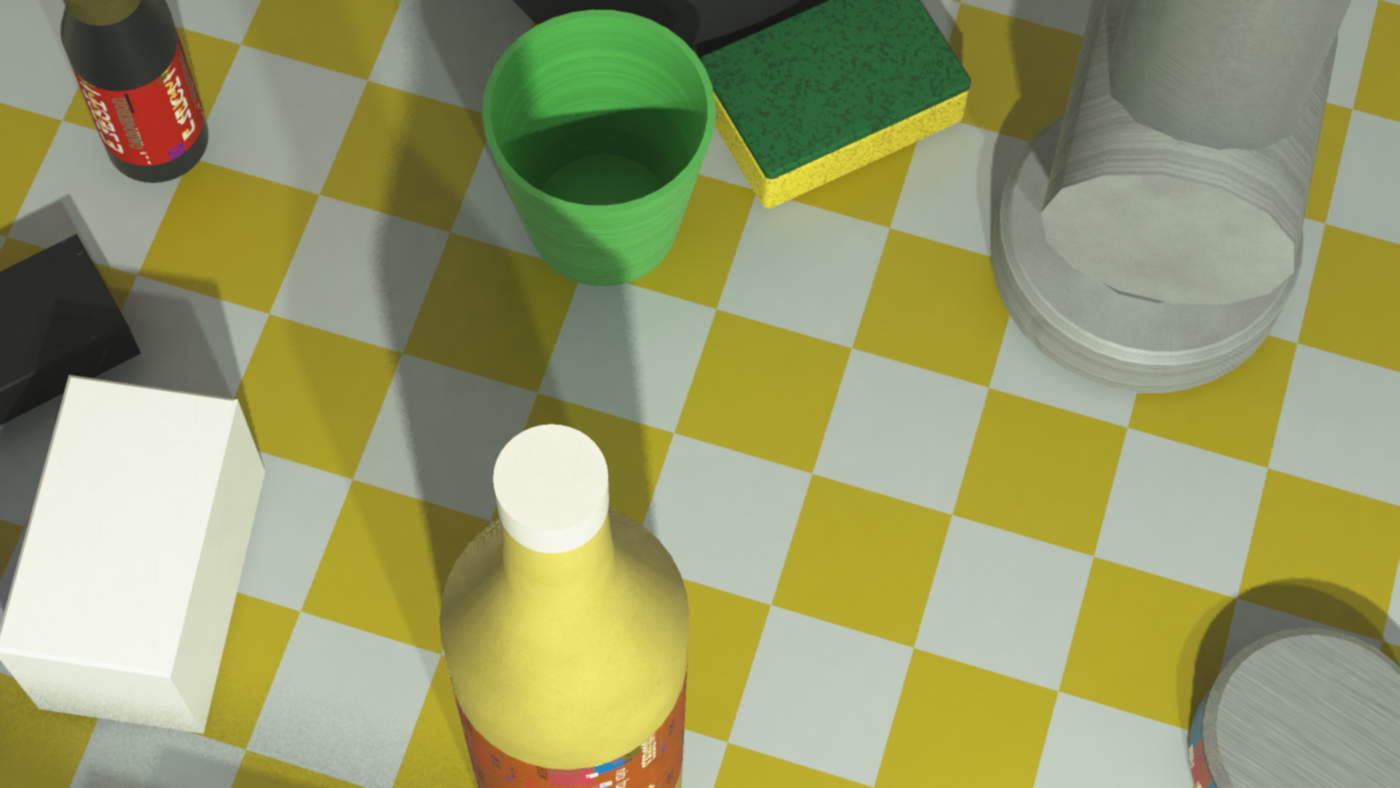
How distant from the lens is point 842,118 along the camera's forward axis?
1.01 m

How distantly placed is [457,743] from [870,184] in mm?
288

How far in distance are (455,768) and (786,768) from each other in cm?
12.3

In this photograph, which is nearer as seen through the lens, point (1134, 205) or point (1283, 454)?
point (1134, 205)

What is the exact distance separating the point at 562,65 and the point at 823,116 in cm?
10.9

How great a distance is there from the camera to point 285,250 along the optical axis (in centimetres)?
101.5

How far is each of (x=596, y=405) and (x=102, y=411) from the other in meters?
0.20

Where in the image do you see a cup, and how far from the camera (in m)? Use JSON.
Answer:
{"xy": [600, 139], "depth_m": 1.022}

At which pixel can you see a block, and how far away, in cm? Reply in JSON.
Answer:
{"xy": [133, 554], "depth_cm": 88.3}

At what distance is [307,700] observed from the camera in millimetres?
939

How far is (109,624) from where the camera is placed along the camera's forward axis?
873 mm

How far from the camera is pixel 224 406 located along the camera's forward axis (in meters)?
0.91

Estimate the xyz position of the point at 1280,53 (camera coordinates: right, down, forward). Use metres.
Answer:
(0.188, -0.110, 0.807)

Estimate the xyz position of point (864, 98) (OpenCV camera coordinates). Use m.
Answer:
(0.067, -0.120, 1.011)

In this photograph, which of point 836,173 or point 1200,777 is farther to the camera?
point 836,173

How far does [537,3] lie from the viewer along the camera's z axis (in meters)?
1.04

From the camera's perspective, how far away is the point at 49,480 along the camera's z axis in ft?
2.93

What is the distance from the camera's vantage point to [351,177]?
1029 mm

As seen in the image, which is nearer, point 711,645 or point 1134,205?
point 1134,205
